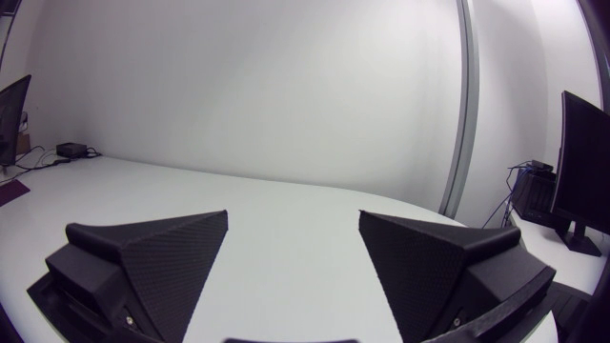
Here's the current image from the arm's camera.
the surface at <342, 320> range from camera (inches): 8.9
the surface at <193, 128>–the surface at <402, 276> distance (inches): 33.2
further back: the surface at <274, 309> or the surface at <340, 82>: surface at <340, 82>
